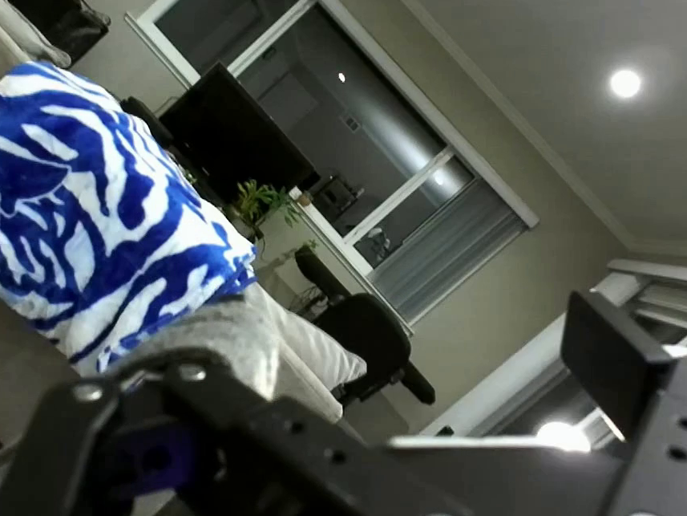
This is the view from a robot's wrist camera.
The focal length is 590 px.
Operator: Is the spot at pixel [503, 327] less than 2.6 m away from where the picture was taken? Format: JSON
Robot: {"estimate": false}
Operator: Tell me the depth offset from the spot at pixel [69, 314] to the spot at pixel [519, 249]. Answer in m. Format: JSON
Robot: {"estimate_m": 3.17}
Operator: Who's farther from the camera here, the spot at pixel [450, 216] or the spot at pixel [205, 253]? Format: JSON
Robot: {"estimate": "spot at pixel [450, 216]"}
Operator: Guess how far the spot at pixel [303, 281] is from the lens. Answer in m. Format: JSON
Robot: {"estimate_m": 4.17}
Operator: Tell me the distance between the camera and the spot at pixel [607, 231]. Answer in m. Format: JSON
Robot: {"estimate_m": 4.29}
